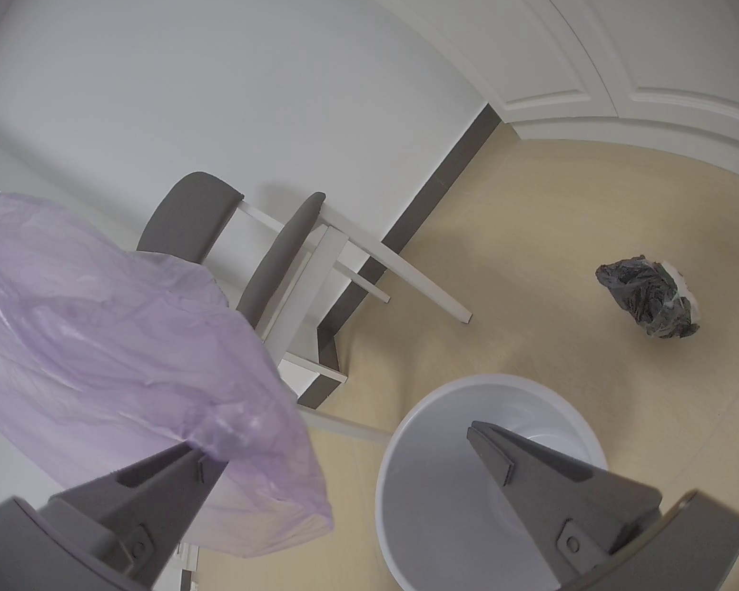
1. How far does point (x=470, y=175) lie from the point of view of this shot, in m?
It's roughly 0.852 m from the lens.
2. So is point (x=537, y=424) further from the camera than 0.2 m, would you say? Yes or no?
yes
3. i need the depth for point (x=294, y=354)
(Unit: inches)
Depth: 30.4 in.
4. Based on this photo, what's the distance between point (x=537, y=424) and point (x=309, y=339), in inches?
I get 32.2 in.
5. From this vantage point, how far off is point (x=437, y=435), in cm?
27.3 cm.
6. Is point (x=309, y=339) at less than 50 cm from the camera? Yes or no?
no
